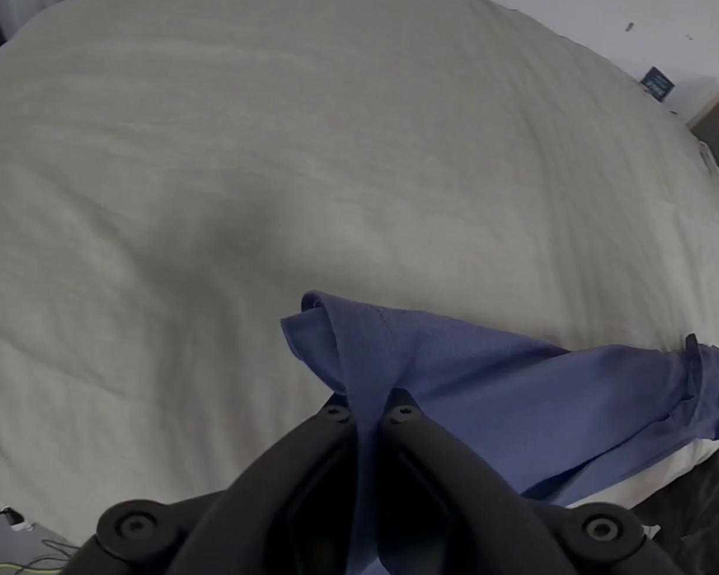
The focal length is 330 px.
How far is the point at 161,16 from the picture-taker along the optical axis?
0.278 m

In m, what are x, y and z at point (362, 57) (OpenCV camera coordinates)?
(0.002, -0.273, 0.333)

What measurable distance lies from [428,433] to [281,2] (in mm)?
528

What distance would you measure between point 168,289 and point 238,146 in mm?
131

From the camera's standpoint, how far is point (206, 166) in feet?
0.772

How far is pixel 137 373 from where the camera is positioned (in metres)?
0.177

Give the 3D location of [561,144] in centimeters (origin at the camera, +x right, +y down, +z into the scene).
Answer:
(29.0, -19.8, 38.8)

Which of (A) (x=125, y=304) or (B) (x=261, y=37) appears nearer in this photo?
(A) (x=125, y=304)

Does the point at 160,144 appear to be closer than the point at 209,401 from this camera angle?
No

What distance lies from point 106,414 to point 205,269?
0.119 meters

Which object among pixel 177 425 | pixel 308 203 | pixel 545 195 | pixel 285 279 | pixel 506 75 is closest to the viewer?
pixel 177 425

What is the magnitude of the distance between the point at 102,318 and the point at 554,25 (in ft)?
4.340

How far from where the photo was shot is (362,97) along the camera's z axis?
306 mm

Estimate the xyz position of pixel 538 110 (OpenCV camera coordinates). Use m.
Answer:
(0.274, -0.263, 0.406)

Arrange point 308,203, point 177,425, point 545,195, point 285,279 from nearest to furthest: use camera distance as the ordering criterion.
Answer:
point 177,425, point 285,279, point 308,203, point 545,195

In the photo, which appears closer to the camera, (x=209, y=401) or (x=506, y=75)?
(x=209, y=401)

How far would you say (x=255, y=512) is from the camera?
0.055 m

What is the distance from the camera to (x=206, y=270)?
0.691ft

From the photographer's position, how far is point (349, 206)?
0.849 ft

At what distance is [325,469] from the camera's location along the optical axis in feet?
0.246

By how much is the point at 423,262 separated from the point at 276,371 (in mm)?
138

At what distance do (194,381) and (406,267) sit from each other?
171mm

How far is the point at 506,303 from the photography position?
0.884 feet
